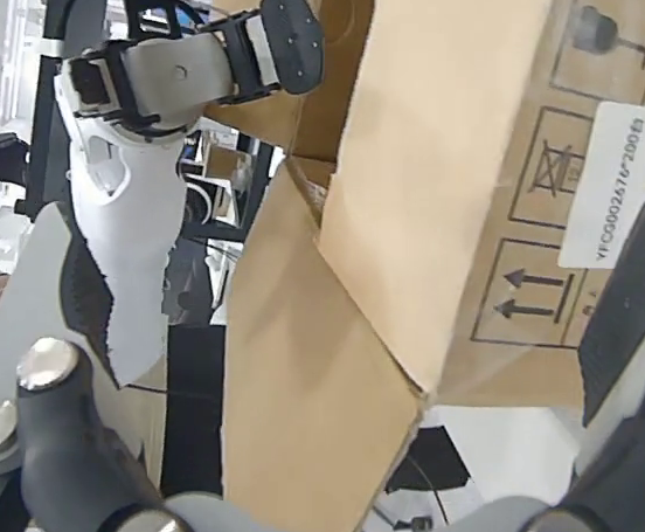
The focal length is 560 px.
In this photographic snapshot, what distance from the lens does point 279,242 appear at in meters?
0.370

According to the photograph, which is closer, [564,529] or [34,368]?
[564,529]

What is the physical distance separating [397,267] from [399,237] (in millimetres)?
10

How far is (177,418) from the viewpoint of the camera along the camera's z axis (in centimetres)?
103.1

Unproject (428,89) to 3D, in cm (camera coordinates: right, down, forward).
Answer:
(3.6, -5.9, 19.2)

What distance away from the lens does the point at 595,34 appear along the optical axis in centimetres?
14.0

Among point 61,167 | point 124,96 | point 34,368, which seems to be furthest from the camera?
point 61,167

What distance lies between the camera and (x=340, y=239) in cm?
26.7

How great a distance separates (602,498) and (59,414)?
0.067 m

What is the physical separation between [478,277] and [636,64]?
0.078 meters

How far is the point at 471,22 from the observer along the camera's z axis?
0.166 m

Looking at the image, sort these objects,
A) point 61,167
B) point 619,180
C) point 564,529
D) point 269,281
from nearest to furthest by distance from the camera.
point 564,529
point 619,180
point 269,281
point 61,167

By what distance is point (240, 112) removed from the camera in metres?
0.446

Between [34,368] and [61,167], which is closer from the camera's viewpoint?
[34,368]

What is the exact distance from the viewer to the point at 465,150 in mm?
171

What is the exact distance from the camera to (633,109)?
153 mm

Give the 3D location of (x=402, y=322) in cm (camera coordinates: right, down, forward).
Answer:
(2.8, 2.2, 20.6)

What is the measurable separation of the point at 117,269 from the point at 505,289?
1.350 feet

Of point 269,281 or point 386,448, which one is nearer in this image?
point 386,448

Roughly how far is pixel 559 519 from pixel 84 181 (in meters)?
0.464

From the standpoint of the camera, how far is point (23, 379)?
3.32 inches

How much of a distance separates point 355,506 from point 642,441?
0.153 m

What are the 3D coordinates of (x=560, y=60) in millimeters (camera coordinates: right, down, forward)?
(64, -53, 142)
